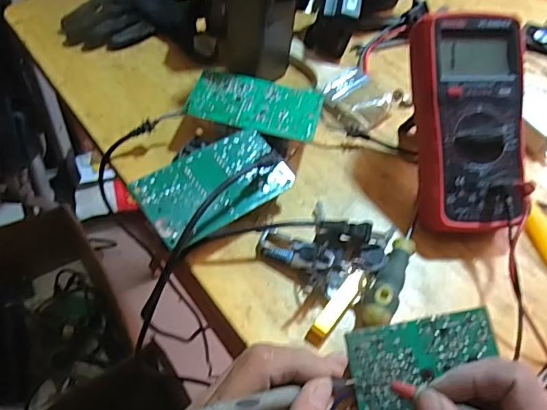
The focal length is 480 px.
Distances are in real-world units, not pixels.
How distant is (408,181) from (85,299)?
0.621 m

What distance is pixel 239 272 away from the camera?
38.4 centimetres

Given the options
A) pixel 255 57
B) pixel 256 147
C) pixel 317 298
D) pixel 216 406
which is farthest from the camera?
pixel 255 57

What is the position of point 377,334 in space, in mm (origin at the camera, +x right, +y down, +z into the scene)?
(71, 88, 324)

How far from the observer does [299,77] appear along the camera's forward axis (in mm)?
535

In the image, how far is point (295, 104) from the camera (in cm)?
45.9

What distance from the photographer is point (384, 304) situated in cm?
34.8

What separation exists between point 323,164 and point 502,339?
21.3cm

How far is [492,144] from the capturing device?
39.8 cm

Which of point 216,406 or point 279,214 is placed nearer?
point 216,406

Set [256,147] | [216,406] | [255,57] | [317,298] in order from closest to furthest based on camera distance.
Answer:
[216,406]
[317,298]
[256,147]
[255,57]

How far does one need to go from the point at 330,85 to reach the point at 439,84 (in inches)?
5.80

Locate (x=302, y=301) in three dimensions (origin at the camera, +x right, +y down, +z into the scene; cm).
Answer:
(2.3, 7.5, 37.2)

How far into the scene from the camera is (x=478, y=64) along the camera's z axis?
1.307 ft

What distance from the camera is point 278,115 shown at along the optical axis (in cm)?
44.8

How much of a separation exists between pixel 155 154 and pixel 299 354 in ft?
0.845

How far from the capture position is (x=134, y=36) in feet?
1.787

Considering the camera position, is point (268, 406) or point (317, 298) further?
point (317, 298)

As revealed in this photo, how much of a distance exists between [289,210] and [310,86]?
0.171 m

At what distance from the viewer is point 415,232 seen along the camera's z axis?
0.421m

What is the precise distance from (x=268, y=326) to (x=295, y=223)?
3.83 inches

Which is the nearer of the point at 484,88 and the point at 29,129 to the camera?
the point at 484,88

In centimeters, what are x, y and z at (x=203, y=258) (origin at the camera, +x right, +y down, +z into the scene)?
(-5.7, 4.4, 38.8)
